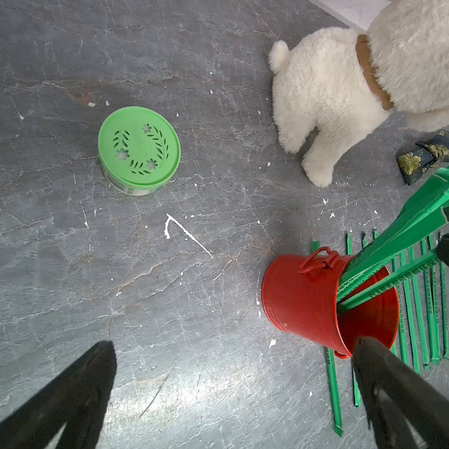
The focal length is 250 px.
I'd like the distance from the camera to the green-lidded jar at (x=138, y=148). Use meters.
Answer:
0.216 meters
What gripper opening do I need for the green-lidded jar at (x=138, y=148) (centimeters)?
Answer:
7.1 centimeters
